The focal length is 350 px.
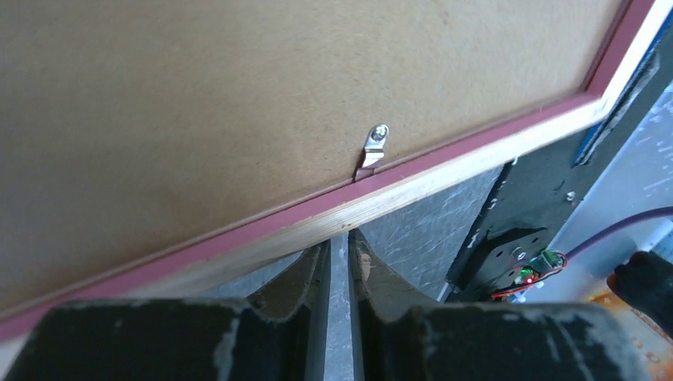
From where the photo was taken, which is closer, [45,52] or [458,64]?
[45,52]

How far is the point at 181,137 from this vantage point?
0.299ft

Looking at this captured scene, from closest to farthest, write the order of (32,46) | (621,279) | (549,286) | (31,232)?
1. (32,46)
2. (31,232)
3. (549,286)
4. (621,279)

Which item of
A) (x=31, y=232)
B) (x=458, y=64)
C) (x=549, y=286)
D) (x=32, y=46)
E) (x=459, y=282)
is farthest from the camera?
(x=549, y=286)

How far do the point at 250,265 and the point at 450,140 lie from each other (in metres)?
0.094

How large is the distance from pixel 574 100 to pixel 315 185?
0.130 m

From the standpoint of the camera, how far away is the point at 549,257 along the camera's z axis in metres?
0.291

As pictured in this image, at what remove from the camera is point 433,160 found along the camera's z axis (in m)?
0.140

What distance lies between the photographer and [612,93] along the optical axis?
159 mm

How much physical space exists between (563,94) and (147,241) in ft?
0.590

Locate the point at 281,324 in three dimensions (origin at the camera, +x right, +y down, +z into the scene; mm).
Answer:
(-7, 17, 43)

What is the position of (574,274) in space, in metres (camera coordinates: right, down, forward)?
(0.299, 0.106, 0.424)

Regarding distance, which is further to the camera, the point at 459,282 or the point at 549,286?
the point at 549,286

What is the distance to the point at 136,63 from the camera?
0.251ft

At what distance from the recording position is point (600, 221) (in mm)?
332

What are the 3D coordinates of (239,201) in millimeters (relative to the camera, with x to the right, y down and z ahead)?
(-31, 4, 113)

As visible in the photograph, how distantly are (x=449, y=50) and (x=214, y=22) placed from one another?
0.241 feet

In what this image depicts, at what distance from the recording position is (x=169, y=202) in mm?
101

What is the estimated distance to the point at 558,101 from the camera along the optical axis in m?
0.157

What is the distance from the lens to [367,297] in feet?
0.248

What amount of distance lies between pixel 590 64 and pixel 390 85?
105 mm

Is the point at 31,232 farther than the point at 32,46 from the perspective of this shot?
Yes
